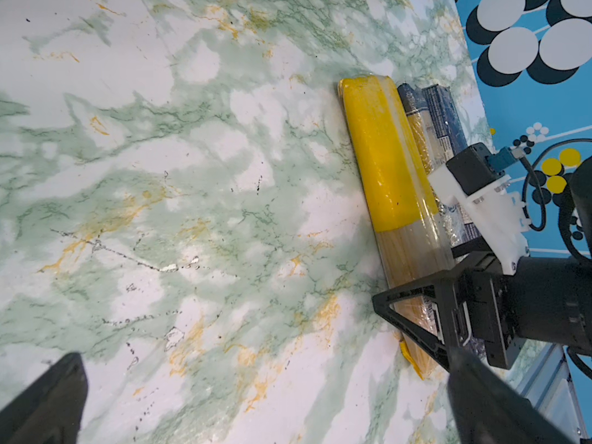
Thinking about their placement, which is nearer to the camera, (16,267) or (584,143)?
(16,267)

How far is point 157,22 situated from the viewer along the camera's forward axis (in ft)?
0.75

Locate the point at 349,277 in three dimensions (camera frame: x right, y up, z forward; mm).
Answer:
(45, -43, 342)

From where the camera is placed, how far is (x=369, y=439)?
331 millimetres

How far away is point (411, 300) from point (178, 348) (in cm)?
20.7

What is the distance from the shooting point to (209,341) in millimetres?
235

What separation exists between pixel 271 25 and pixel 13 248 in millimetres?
253

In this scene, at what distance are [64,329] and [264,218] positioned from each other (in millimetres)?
143

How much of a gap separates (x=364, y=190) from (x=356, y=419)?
0.18 meters

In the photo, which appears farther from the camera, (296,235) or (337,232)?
(337,232)

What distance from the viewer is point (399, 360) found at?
37.8 centimetres

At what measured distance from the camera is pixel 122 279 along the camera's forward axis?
0.20m

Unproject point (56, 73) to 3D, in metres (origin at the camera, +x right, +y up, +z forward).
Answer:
(-0.130, 0.075, 0.180)

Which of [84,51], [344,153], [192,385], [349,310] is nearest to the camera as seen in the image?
[84,51]

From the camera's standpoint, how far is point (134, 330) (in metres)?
0.20

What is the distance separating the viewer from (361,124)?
14.26 inches

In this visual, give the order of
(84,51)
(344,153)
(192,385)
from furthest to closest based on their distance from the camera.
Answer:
(344,153)
(192,385)
(84,51)

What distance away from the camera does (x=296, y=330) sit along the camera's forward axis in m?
0.29

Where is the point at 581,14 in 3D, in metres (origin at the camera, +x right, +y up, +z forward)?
(0.465, 0.321, 0.616)

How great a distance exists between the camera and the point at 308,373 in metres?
0.29

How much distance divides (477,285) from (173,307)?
0.703 ft

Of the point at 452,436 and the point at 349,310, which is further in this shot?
the point at 452,436

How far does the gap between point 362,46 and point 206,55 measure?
0.23 meters
